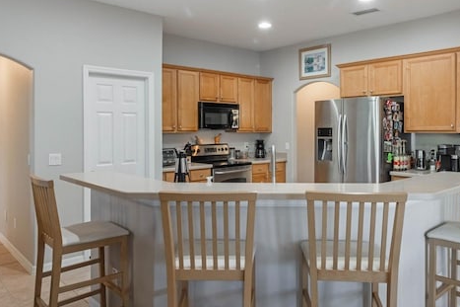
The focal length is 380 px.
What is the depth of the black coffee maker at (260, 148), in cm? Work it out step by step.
Endpoints: (260, 139), (260, 158)
Actual span ≈ 35.1 cm
Span in the image = 158 - 139 = 19 px
Depth = focal length * actual span / span in the image = 380 * 35.1 / 19 = 702.0 cm
